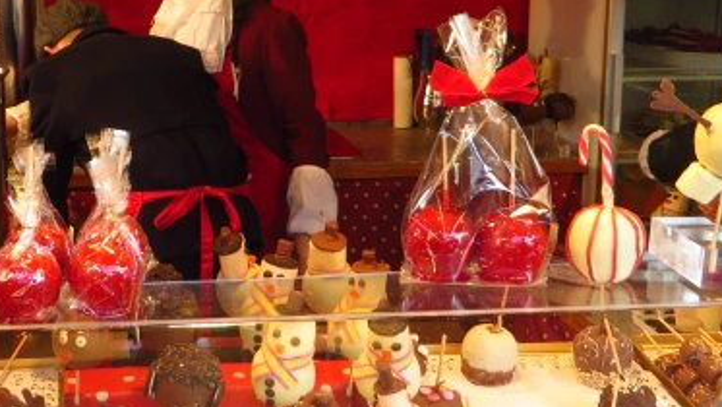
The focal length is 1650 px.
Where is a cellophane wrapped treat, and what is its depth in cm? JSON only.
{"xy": [481, 169], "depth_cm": 168.5}
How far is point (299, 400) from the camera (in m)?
1.677
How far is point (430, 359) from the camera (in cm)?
179.2
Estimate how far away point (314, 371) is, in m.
1.711
